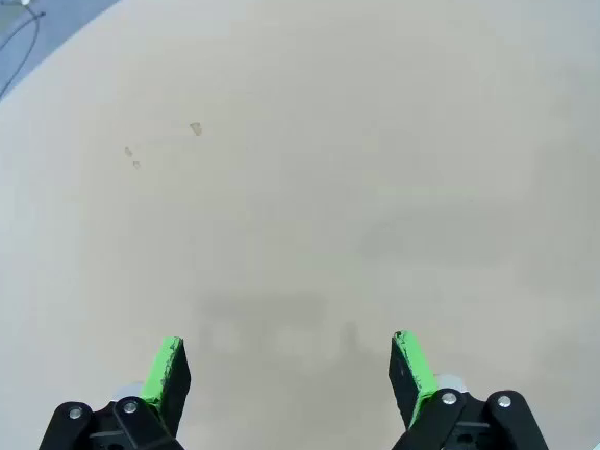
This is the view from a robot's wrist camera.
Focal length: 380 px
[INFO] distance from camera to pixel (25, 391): 265 mm
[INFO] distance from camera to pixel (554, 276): 236 mm
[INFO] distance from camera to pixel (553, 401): 216 mm
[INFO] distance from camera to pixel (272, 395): 249 mm
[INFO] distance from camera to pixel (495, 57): 255 mm
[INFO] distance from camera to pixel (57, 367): 267 mm
